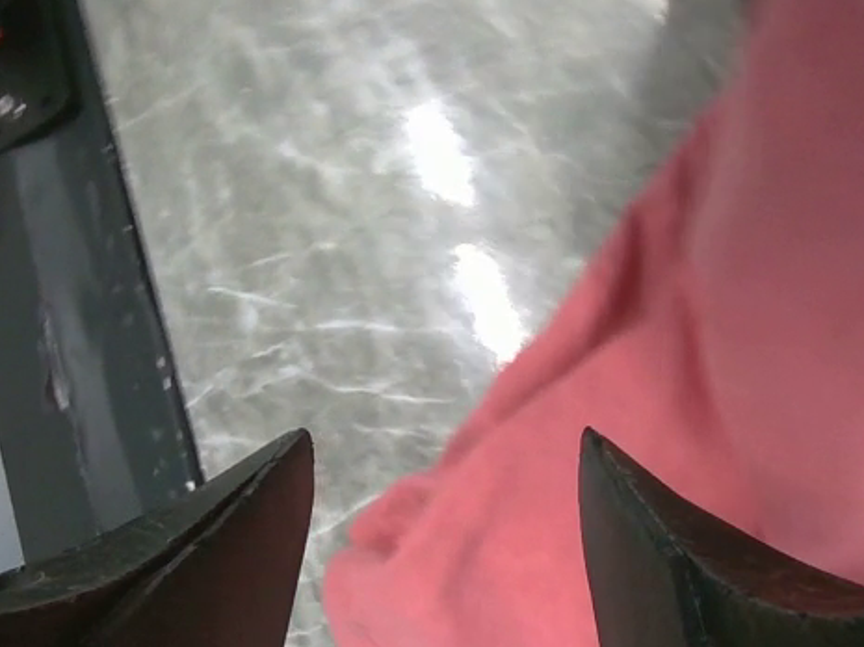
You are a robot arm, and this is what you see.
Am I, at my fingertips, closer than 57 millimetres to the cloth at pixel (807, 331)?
No.
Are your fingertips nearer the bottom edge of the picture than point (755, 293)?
Yes.
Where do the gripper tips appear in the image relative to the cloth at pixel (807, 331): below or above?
Below.
